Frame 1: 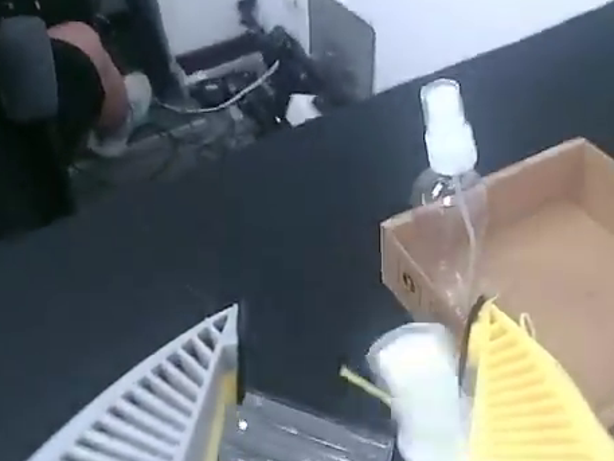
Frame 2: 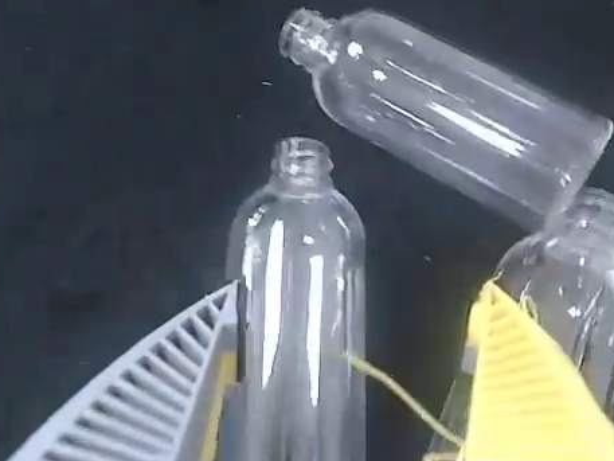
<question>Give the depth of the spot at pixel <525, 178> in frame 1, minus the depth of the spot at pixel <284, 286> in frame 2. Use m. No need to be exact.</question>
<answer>0.23 meters</answer>
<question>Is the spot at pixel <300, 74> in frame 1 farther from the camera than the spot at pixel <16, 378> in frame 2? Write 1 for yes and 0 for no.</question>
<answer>1</answer>
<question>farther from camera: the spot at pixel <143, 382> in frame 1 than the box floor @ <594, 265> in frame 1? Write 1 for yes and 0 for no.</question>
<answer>0</answer>
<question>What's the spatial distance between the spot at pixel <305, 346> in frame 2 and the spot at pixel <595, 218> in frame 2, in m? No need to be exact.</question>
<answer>0.10 meters</answer>
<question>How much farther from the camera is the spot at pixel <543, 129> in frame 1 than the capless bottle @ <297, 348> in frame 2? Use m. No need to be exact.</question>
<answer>0.33 meters</answer>
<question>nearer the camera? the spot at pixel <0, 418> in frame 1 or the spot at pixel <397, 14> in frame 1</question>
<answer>The spot at pixel <0, 418> in frame 1</answer>
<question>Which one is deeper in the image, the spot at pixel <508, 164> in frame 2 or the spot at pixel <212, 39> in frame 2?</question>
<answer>The spot at pixel <212, 39> in frame 2</answer>
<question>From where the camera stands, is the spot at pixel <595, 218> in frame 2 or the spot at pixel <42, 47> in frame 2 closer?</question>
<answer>The spot at pixel <595, 218> in frame 2</answer>
